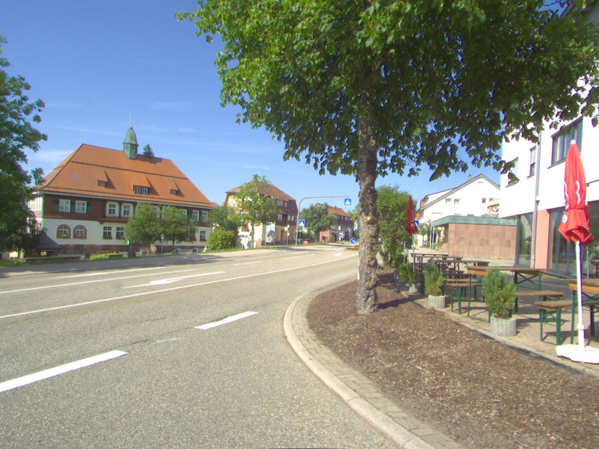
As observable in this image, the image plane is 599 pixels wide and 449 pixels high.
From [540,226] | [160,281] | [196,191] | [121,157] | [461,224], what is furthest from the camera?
[196,191]

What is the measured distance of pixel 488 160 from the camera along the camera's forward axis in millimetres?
7692

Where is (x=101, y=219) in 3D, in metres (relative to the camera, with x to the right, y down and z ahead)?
(-30.58, -0.74, 57.00)

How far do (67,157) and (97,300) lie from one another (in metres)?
64.7

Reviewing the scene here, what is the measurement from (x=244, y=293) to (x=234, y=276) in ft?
12.4

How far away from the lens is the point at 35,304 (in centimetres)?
781

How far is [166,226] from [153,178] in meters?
15.4

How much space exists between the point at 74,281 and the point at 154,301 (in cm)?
450

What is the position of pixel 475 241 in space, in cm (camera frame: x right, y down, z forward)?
(1515, 140, 3148)

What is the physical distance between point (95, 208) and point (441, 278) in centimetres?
6079

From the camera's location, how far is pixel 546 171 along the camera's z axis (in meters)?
15.0

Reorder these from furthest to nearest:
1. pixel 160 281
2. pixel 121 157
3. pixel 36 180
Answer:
pixel 121 157
pixel 36 180
pixel 160 281

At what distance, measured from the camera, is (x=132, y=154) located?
218 feet

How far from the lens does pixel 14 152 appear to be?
50.8 ft

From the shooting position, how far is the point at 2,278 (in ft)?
38.3

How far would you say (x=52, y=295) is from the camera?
29.1 feet

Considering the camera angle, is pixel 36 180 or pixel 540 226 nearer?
pixel 540 226

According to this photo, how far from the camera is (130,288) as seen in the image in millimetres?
10173

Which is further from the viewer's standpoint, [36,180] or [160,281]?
[36,180]

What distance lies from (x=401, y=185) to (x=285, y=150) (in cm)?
868

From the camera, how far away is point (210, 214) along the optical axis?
64224 millimetres

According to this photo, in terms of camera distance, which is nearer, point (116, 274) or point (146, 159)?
point (116, 274)

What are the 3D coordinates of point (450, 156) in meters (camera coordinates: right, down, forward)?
(2.82, -1.22, 6.87)
